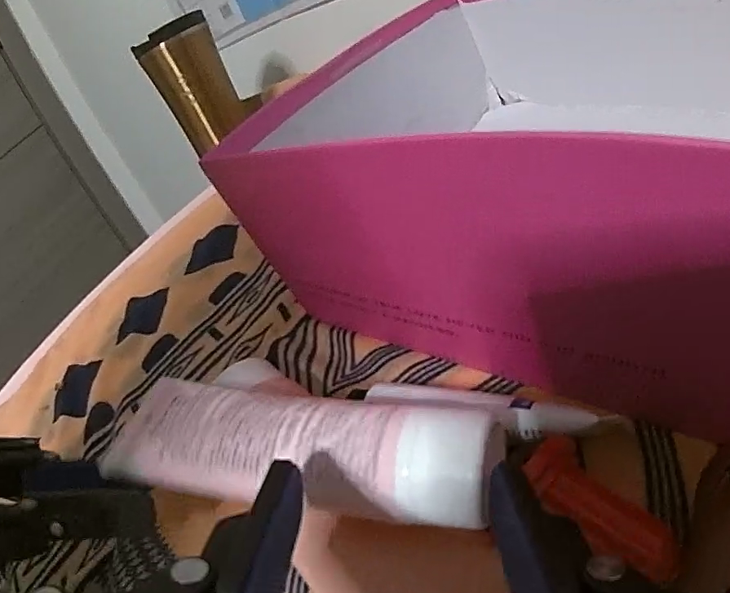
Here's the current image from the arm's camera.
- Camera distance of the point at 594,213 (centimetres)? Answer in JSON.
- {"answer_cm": 10.4}
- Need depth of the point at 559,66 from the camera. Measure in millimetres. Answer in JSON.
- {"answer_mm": 312}
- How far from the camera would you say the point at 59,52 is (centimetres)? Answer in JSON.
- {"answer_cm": 107.8}
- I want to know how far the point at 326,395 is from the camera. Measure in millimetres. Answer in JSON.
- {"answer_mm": 222}
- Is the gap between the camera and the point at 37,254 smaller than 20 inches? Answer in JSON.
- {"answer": false}
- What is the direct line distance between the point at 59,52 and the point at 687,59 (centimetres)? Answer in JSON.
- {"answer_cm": 143.3}
